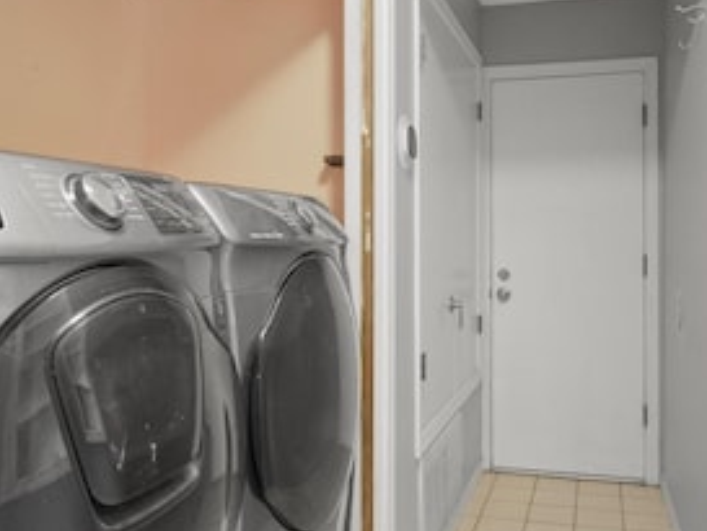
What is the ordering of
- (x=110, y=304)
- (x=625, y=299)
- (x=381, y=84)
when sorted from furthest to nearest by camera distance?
(x=625, y=299)
(x=381, y=84)
(x=110, y=304)

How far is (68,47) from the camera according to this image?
6.51ft

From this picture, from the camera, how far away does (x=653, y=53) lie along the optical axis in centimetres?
312

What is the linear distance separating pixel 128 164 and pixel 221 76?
0.41 meters

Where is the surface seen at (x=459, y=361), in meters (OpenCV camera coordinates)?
(0.48, 0.41, 2.91)

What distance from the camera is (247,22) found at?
6.89 feet

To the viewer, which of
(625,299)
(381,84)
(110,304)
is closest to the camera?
(110,304)

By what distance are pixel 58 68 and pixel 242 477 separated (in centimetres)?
138

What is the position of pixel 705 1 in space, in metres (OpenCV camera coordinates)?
(1.11, -0.83, 1.93)

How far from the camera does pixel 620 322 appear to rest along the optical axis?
3247 mm

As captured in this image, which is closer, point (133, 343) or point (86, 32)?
point (133, 343)

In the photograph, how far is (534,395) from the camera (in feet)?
11.1

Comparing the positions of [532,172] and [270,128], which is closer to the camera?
[270,128]

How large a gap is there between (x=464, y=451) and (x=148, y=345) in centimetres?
243

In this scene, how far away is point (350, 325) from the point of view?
5.33 feet

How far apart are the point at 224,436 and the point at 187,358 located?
0.17m

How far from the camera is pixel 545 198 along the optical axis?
131 inches

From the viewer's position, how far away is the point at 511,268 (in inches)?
133

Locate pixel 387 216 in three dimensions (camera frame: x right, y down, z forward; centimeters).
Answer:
(11, -15, 190)

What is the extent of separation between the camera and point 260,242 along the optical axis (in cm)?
120

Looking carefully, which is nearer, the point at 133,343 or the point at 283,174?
the point at 133,343

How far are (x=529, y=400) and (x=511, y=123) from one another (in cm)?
144
